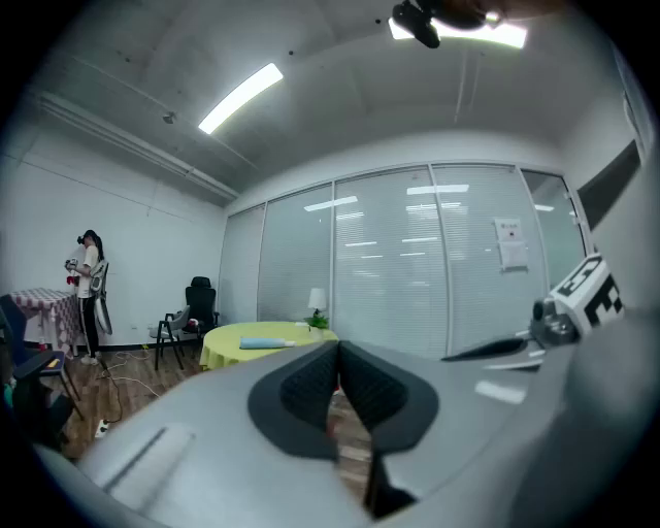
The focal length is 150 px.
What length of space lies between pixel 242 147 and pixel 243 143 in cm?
9.9

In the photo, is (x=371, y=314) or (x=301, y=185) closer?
(x=371, y=314)

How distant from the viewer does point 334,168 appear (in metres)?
1.809

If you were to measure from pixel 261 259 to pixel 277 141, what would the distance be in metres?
2.225

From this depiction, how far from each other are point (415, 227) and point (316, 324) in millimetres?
1222

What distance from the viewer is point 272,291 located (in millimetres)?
1868

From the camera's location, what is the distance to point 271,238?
2.027 m

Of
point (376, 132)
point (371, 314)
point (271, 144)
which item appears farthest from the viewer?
point (271, 144)

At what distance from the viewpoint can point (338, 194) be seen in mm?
1737

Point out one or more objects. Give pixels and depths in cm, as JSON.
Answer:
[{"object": "umbrella", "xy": [266, 343], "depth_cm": 82.2}]

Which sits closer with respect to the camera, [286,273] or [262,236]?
[286,273]

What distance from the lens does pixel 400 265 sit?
53.40 inches

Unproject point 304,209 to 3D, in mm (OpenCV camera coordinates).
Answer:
(-351, -677, 1889)

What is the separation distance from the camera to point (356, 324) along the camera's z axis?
1423 mm

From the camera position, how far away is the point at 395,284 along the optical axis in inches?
53.08

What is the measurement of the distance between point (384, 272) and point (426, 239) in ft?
1.641

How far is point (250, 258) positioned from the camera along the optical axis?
214.1cm

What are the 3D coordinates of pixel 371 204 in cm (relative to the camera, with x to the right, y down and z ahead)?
(41.3, -62.0, 155.8)
